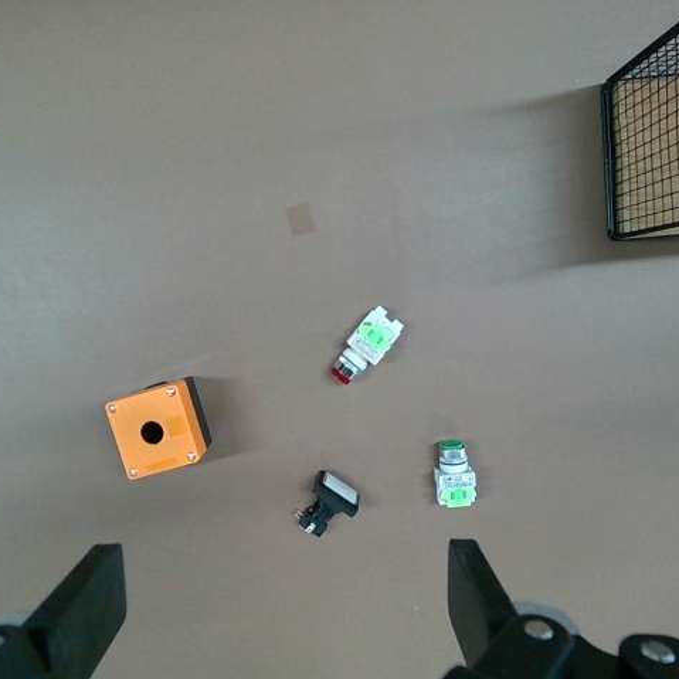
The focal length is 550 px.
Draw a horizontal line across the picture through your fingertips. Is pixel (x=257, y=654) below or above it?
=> Pixel (x=257, y=654) appears below the fingertips in the picture.
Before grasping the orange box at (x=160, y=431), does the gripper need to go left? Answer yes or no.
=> yes
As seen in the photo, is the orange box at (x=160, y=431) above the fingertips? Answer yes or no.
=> Yes.
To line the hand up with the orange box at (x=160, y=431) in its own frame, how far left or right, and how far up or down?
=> The gripper should go 0.146 m to the left and 0.050 m down.
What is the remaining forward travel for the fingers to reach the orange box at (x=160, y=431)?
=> Estimated 0.352 m.
